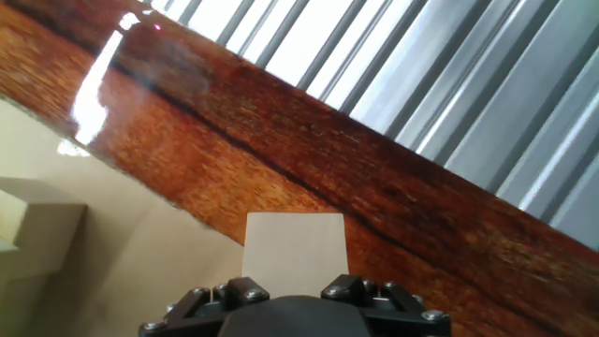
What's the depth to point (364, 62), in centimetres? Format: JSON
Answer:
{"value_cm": 33}
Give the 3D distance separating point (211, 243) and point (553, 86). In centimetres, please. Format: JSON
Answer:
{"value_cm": 28}
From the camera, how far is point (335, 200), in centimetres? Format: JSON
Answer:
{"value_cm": 32}
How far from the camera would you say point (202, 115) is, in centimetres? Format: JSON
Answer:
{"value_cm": 35}
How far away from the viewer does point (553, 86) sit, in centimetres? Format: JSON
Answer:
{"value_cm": 30}
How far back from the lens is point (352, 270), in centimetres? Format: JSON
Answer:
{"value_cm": 32}
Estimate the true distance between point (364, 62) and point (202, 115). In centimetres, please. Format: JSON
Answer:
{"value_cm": 14}
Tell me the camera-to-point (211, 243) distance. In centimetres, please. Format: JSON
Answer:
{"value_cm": 34}
